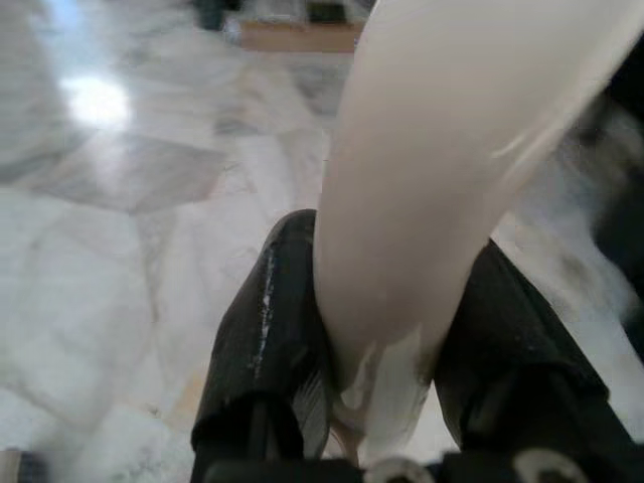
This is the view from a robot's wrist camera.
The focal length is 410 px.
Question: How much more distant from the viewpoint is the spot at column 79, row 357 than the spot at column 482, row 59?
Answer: 29.6 inches.

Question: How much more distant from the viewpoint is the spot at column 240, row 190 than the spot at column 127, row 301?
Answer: 9.5 inches.

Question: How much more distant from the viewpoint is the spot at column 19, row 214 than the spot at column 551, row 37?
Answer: 37.1 inches.

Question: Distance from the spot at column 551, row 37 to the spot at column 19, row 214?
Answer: 48.4 inches.

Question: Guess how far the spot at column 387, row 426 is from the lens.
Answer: 3.1 inches.

